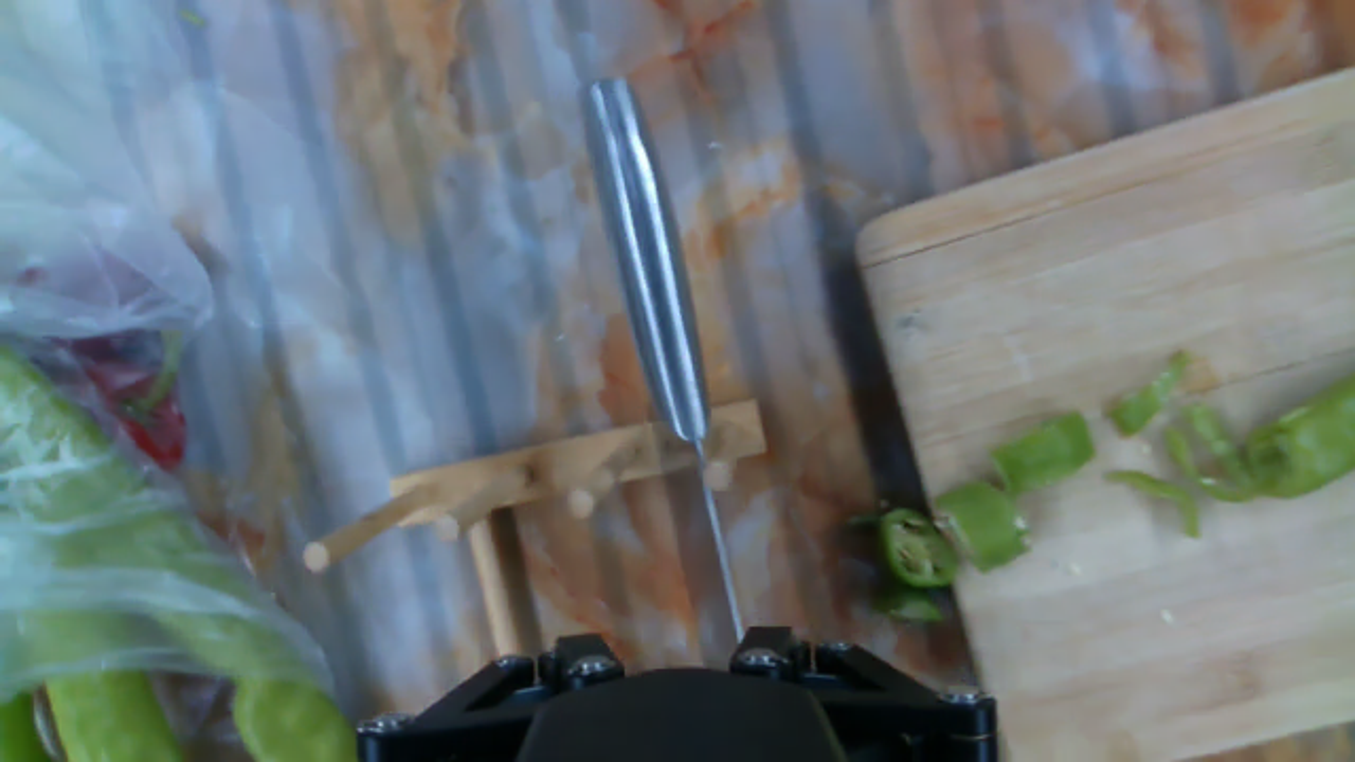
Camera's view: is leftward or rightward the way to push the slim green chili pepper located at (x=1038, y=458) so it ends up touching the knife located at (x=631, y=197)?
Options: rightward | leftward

leftward

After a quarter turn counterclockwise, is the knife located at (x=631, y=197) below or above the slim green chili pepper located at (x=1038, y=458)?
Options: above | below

below

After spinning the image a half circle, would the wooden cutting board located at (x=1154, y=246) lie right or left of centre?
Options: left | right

left

